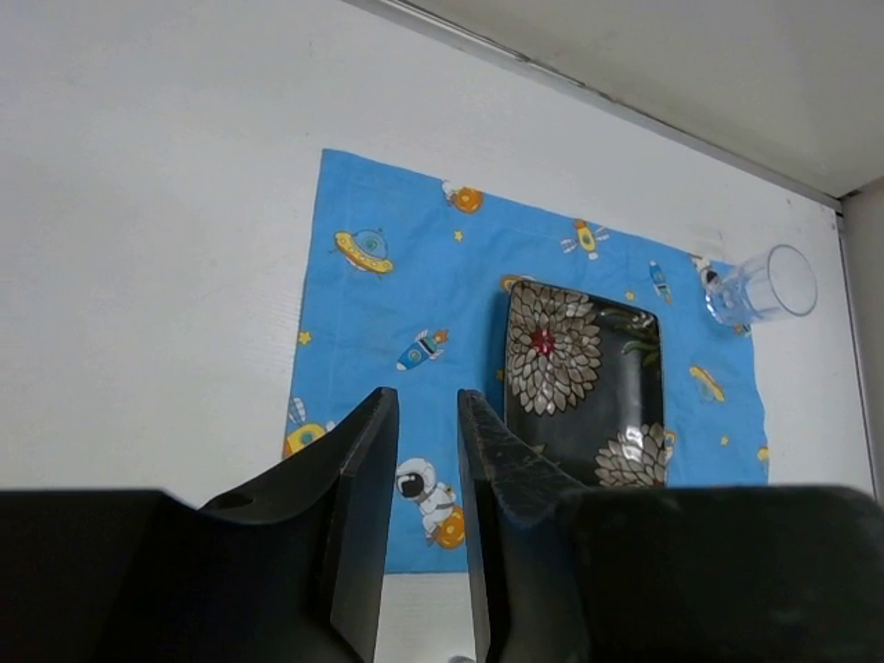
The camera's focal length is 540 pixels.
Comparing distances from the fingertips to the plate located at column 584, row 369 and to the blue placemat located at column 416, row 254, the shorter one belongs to the blue placemat.
